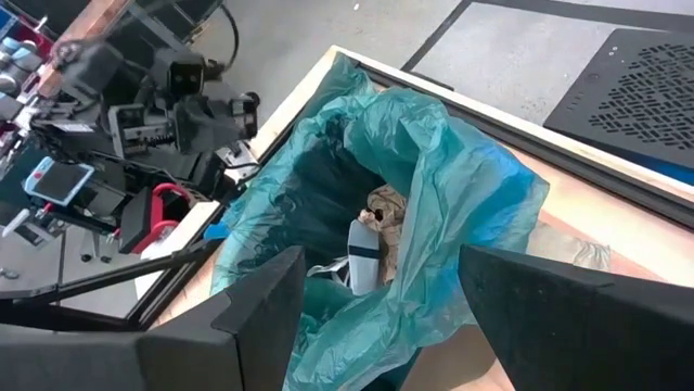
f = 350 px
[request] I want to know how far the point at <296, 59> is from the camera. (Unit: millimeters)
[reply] 2587
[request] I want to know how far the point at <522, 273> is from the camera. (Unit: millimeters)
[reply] 76
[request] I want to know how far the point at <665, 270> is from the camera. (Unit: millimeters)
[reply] 330
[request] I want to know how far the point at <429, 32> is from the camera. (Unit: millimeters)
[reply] 1901
